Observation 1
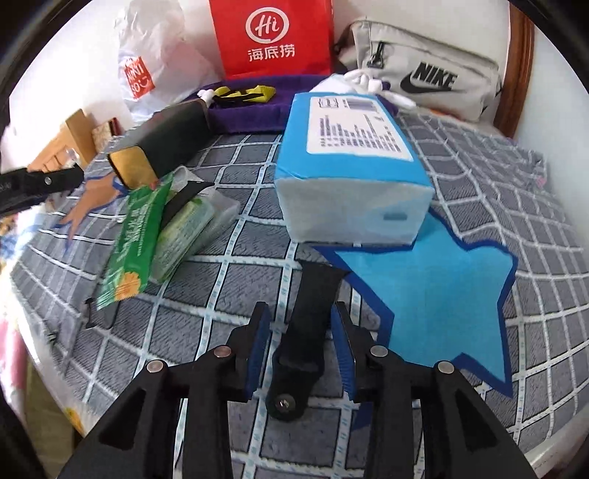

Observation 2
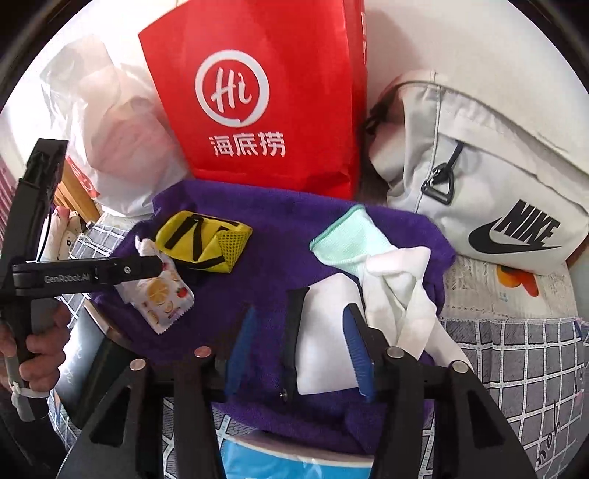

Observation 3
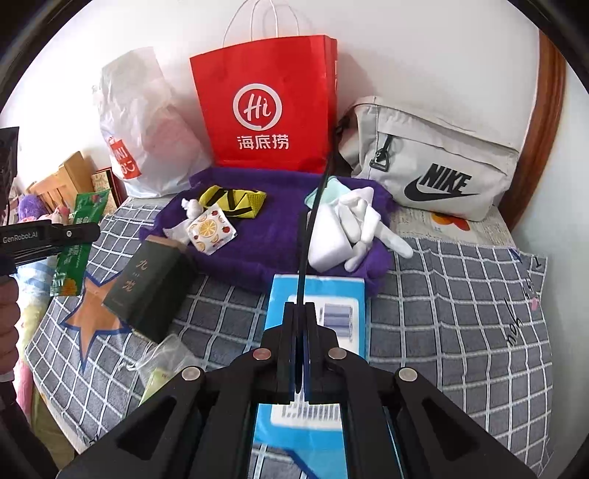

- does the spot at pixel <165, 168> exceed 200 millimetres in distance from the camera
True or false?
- True
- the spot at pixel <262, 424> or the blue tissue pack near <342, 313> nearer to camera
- The spot at pixel <262, 424>
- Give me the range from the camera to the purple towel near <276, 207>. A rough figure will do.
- 370 millimetres
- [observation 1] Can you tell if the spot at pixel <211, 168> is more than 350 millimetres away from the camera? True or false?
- False
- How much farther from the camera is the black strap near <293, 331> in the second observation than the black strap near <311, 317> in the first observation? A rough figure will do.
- 36 millimetres
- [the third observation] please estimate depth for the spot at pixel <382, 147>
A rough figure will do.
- 325 millimetres
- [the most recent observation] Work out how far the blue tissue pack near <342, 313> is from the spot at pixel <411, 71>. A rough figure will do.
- 448 millimetres
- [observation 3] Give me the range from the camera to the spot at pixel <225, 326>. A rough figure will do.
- 245 millimetres
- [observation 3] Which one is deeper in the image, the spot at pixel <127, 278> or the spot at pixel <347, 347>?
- The spot at pixel <127, 278>
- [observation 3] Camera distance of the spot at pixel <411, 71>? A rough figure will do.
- 295 millimetres
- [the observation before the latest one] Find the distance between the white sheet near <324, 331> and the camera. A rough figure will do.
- 146 millimetres
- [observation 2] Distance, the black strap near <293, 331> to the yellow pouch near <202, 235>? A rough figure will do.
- 147 millimetres
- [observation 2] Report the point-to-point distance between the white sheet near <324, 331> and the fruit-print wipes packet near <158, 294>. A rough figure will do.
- 165 millimetres
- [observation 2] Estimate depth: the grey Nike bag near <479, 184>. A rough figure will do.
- 151 millimetres
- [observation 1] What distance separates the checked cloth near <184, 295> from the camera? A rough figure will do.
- 135 millimetres
